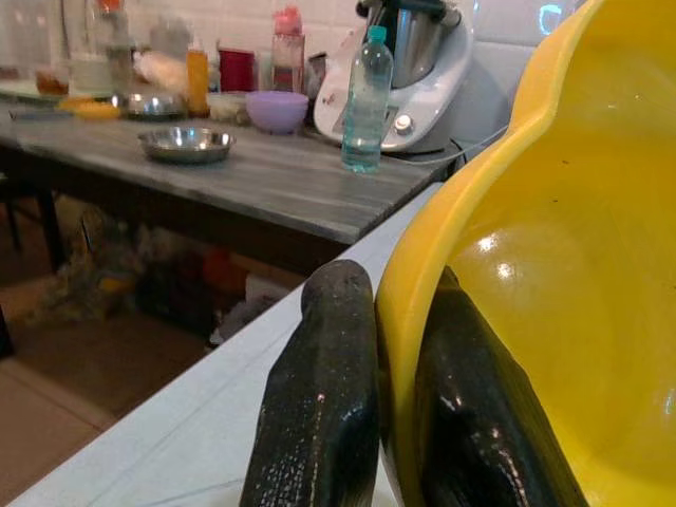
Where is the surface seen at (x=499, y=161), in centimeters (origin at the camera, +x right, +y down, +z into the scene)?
(2.5, -1.3, 6.7)

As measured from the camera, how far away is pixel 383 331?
7.1cm

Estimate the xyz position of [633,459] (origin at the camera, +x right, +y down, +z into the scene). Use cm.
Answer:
(9.2, 6.7, 13.4)

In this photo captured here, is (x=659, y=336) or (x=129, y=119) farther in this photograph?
(x=129, y=119)

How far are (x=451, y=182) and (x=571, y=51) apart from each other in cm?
3.1

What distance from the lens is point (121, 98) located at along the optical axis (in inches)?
37.75

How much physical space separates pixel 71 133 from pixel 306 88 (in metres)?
0.557

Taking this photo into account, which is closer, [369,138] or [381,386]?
[381,386]

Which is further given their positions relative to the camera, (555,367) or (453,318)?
(555,367)

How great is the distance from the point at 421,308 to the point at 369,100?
0.698 metres

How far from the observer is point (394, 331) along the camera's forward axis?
6.6 cm

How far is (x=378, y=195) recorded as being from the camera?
64.9cm

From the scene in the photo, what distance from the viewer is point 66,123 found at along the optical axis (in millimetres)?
875

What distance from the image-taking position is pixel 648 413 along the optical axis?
0.444 ft

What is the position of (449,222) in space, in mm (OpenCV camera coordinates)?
(17, -4, 64)

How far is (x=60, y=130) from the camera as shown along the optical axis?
0.820 m

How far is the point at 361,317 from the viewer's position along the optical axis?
67 mm

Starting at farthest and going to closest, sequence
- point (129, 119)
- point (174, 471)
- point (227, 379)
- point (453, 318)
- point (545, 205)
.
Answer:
1. point (129, 119)
2. point (227, 379)
3. point (174, 471)
4. point (545, 205)
5. point (453, 318)

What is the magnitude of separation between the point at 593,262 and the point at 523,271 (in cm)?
2.6

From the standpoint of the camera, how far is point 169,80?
1.065 meters

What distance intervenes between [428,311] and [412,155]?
885mm

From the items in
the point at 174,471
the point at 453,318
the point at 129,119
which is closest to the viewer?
the point at 453,318

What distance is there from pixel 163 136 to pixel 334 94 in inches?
14.84
